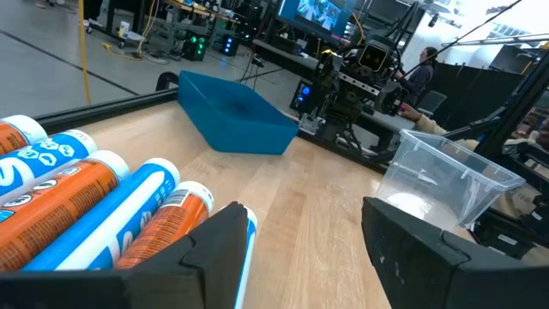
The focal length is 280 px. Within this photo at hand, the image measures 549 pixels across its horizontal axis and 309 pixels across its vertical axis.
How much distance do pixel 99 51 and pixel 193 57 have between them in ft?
5.338

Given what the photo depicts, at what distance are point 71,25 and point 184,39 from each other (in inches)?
59.70

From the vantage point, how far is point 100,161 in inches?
10.93

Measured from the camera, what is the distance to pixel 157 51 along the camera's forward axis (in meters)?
4.202

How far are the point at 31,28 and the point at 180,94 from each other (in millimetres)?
3884

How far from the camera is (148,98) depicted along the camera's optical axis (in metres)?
0.545

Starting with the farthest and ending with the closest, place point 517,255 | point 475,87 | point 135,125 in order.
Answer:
point 475,87 → point 517,255 → point 135,125

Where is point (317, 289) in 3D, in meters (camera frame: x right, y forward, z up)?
(0.044, 0.300, -0.144)

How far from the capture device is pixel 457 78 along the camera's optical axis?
3.139 m

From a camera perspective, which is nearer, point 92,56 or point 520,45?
point 92,56

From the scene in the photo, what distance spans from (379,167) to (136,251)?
633mm

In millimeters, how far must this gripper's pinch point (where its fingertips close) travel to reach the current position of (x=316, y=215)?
335

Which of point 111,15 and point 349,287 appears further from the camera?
point 111,15

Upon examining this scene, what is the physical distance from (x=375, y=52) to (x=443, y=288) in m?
0.554

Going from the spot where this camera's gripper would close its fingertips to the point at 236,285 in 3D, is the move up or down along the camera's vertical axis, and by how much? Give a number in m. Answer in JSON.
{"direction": "down", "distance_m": 0.021}

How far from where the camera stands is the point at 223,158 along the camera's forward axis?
48.1 cm

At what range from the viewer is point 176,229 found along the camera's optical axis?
24.0cm

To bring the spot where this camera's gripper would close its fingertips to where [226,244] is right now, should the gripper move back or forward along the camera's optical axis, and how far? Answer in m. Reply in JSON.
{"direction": "back", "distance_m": 0.034}

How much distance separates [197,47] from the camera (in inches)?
185.30

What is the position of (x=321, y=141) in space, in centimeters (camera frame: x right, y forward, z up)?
(11.7, 73.6, 4.3)

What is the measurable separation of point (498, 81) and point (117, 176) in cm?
326.8

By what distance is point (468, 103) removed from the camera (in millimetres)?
2876

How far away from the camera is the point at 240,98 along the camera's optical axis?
2.374ft

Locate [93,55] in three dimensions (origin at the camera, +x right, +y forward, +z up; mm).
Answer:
(-2110, 3170, 1176)

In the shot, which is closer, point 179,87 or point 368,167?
point 179,87

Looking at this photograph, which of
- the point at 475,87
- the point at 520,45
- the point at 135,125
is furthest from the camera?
the point at 520,45

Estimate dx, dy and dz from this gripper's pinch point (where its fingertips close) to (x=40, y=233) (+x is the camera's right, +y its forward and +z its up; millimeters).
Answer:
(-179, 87, -36)
